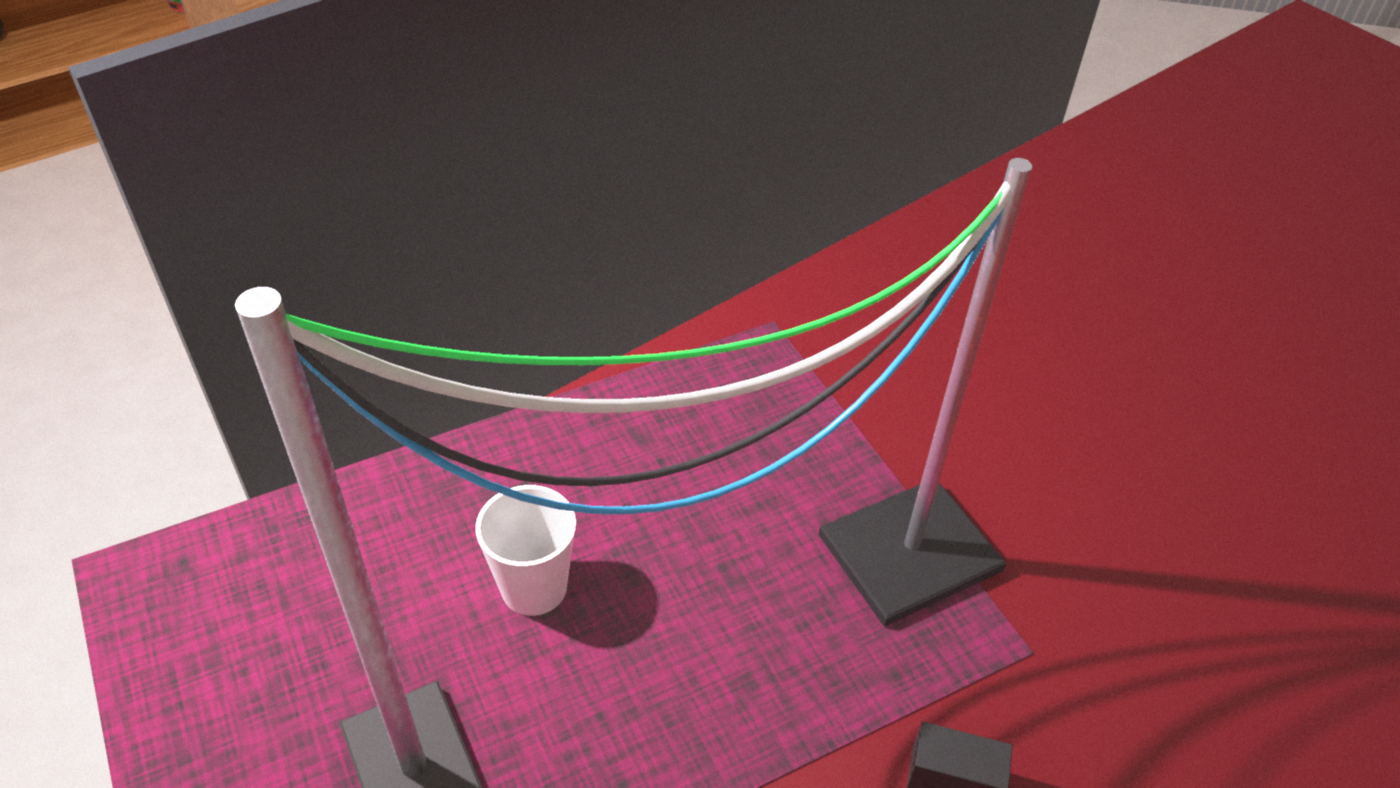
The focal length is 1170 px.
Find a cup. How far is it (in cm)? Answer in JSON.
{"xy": [527, 542], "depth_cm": 92.8}
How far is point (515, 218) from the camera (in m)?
1.342
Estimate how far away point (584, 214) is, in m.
1.412
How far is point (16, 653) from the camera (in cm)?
165.5
